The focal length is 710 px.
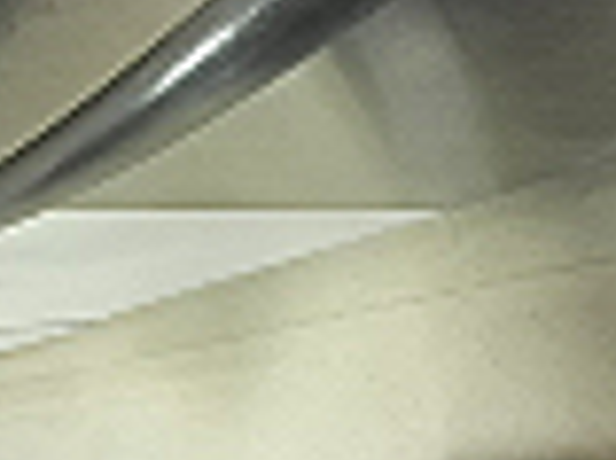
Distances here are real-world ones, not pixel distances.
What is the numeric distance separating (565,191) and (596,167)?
49 millimetres

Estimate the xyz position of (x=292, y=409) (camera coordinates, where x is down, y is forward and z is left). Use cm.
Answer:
(32.6, 128.6, 2.8)

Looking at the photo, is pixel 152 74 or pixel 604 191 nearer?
pixel 152 74

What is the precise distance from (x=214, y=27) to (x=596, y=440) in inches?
33.95

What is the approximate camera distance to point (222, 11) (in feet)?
0.555

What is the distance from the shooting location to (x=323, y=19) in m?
0.158

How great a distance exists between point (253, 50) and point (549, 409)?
0.871 metres

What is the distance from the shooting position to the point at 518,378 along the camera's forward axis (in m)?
0.958

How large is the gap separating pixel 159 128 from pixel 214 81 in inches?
1.22

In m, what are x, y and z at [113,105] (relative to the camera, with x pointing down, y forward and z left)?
(-0.037, 0.205, 0.057)

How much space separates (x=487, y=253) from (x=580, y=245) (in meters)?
0.135

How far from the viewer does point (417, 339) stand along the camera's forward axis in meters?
1.081

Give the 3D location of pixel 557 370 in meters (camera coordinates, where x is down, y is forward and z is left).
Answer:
(0.181, 0.918, -0.322)

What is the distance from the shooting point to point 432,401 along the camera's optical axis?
106.1 centimetres

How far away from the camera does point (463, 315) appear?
3.346 feet

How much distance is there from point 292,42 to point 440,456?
3.217 feet

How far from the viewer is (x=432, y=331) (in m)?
1.062

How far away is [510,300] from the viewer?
3.168 feet

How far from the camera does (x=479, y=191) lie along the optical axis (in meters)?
0.803
